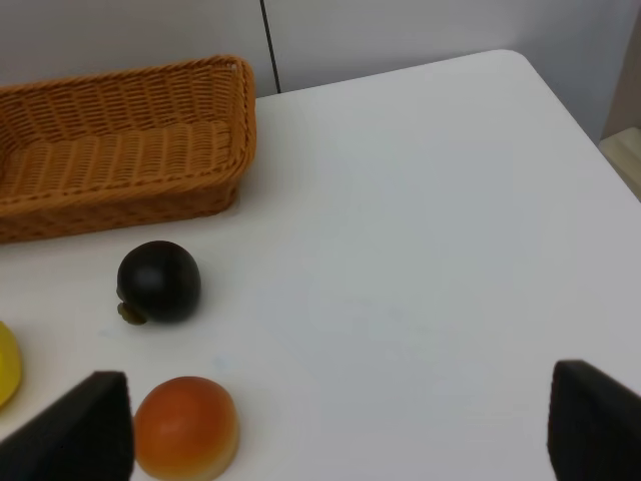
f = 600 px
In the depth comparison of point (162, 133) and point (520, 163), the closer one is point (520, 163).
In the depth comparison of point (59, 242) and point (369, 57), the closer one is point (59, 242).
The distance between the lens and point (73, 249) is 534 millimeters.
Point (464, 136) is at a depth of 570 millimeters.
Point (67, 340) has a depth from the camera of 468 millimeters.
